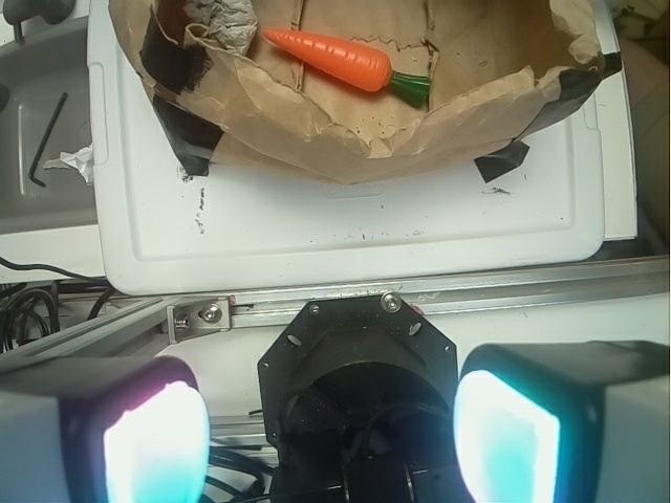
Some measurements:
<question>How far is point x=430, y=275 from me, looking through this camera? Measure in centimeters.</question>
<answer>27.9 centimeters</answer>
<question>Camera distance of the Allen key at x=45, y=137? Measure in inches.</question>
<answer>12.1 inches</answer>
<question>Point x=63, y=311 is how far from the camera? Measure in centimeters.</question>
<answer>30.3 centimeters</answer>
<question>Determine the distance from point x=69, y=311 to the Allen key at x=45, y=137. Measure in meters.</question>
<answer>0.167 meters</answer>
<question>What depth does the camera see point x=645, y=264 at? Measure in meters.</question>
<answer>0.268 meters</answer>
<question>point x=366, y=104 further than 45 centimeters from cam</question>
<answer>no</answer>
